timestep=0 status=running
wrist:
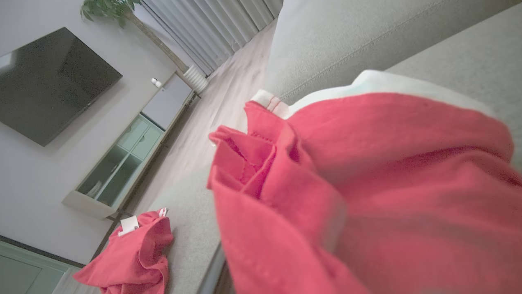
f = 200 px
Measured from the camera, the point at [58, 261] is 1.5 m away.
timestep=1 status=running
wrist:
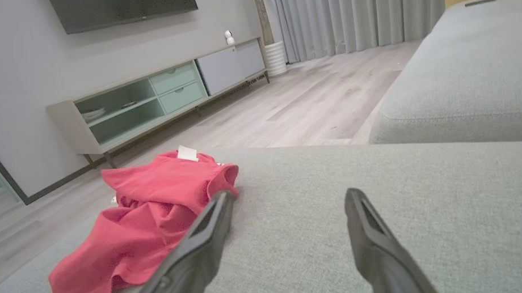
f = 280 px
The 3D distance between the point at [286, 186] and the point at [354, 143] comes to 1.0 m.
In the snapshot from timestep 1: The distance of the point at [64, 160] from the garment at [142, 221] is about 2.1 m.
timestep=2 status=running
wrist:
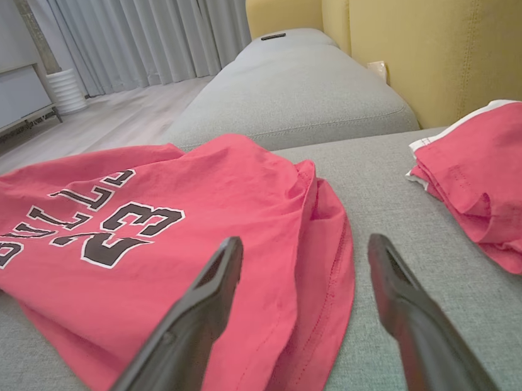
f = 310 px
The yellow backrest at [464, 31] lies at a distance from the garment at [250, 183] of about 0.5 m.
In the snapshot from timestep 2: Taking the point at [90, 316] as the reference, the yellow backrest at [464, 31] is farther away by 0.3 m.
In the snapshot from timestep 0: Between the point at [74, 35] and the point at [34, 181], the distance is 1.8 m.
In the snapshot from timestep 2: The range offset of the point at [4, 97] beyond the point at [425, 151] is 2.2 m.
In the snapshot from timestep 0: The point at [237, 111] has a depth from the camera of 1.7 m.
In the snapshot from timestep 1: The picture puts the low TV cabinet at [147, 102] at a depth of 2.2 m.
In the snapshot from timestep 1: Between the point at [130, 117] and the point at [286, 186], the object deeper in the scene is the point at [130, 117].
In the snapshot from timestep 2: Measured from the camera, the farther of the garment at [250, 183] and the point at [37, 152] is the point at [37, 152].
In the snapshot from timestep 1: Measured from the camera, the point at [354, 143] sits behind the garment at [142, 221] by 0.9 m.
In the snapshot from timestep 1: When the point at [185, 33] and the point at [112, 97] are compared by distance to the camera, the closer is the point at [112, 97].
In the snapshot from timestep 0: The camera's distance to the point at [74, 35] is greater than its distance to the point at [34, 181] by 0.8 m.
